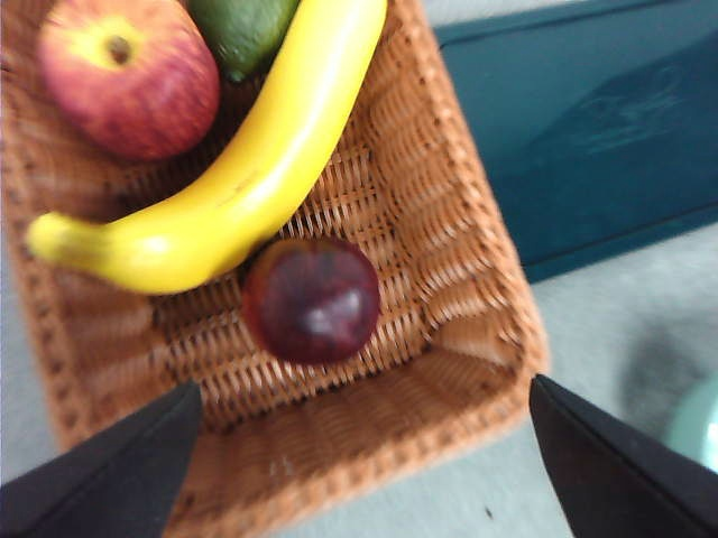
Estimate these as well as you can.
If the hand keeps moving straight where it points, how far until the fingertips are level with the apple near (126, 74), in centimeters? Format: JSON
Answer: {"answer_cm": 11.0}
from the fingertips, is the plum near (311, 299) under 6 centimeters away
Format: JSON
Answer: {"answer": false}
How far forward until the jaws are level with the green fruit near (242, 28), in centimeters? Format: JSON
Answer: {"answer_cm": 15.4}
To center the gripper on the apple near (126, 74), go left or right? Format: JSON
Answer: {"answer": "left"}
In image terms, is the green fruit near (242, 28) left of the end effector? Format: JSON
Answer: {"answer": true}
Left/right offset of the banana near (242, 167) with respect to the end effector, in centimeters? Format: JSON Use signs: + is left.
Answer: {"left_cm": 5.7}
